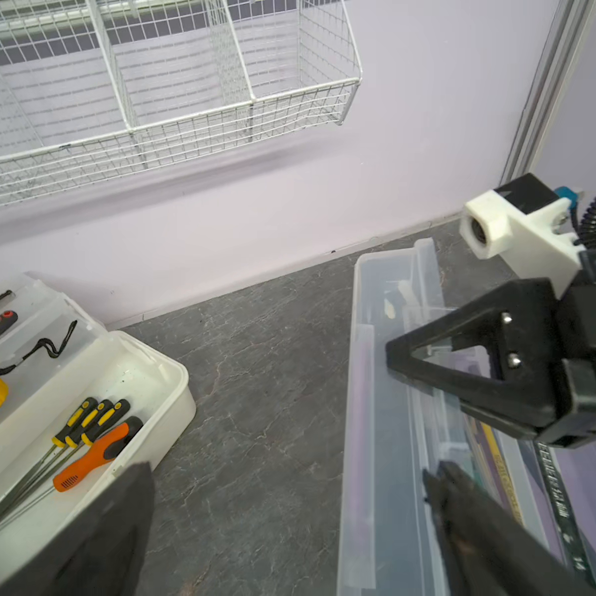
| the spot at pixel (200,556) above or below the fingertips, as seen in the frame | below |
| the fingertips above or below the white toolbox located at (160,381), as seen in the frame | below |
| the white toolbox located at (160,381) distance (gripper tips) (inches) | 15.8 |
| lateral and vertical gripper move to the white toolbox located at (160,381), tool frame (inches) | left 6.6 and down 8.5 |
